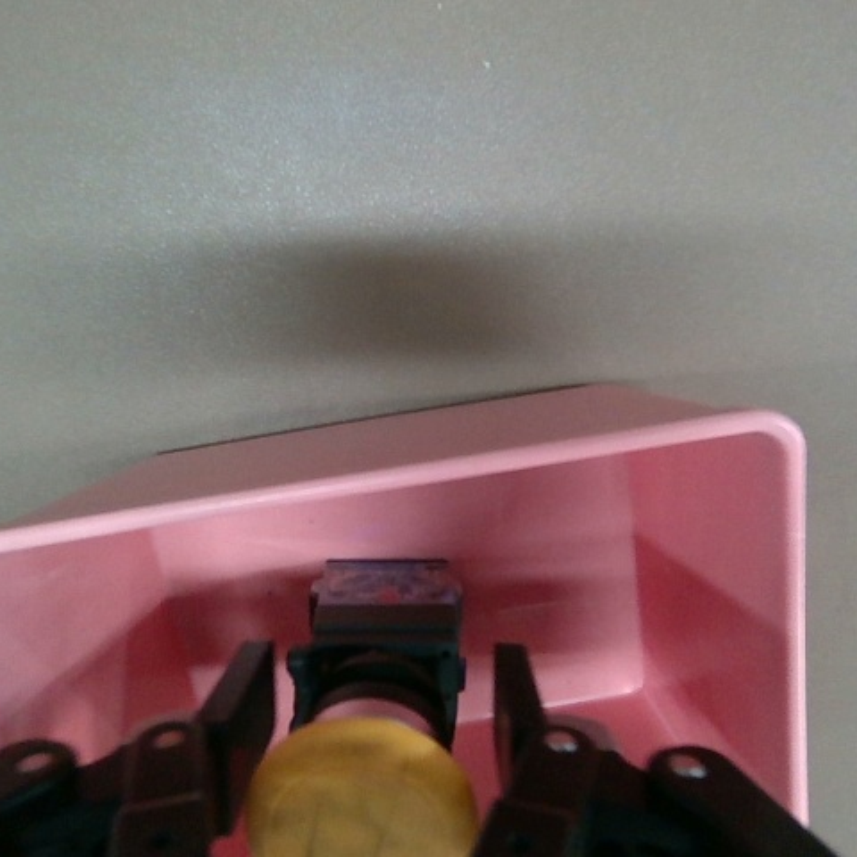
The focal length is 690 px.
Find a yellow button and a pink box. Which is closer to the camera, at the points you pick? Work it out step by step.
Yellow button: pixel (366, 797), depth ≈ 10.5 cm
Pink box: pixel (661, 518), depth ≈ 17.4 cm
Depths: 10.5 < 17.4
Closer: yellow button
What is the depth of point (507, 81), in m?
0.165
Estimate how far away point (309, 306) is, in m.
0.174
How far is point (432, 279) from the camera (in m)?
0.174
